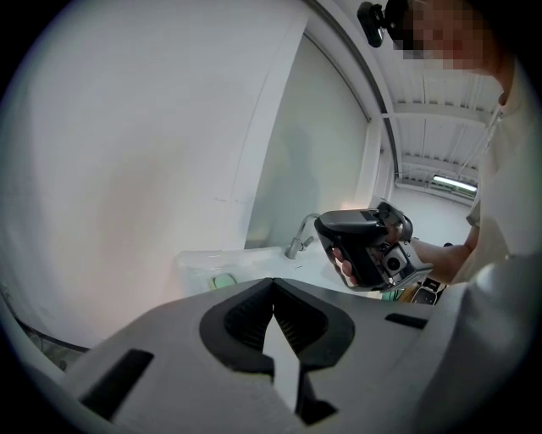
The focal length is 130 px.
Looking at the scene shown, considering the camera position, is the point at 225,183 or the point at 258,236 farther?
the point at 258,236

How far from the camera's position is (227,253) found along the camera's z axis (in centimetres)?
46.9

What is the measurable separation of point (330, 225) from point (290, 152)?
68.4 centimetres

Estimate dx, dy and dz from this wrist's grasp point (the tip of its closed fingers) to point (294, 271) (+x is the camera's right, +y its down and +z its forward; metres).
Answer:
(0.102, 0.213, 0.470)

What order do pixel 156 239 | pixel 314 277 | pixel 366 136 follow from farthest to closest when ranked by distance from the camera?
1. pixel 366 136
2. pixel 314 277
3. pixel 156 239

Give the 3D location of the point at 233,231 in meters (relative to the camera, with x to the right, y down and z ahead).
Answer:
(-0.146, 0.059, 0.475)

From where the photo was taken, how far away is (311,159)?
0.82 m

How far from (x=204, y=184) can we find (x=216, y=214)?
11.1 cm

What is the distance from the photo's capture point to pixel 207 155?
351 mm

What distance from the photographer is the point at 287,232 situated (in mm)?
862

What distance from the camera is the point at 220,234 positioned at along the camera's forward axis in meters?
0.45

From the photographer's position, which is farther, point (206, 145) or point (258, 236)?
point (258, 236)

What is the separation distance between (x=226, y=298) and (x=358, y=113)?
6.626 feet

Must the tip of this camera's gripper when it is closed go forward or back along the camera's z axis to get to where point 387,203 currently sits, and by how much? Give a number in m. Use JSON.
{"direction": "forward", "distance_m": 0.057}

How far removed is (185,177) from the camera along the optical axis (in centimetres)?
33.3

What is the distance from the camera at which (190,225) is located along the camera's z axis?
1.243 feet

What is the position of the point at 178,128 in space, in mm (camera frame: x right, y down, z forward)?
(-270, -256, 278)

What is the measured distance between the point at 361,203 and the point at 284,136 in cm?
139.3

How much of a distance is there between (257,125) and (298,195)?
521 millimetres

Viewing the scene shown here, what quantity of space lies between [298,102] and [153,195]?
91.2cm

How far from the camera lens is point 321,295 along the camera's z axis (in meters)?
0.07

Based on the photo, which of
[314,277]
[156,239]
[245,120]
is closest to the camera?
[156,239]

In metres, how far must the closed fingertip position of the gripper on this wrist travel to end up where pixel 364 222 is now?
0.13

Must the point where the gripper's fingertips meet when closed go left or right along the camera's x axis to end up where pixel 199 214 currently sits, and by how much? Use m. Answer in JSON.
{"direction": "left", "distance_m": 0.245}

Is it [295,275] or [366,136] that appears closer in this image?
[295,275]

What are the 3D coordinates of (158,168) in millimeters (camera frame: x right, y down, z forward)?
(-321, -137, 281)

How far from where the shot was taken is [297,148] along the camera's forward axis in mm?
734
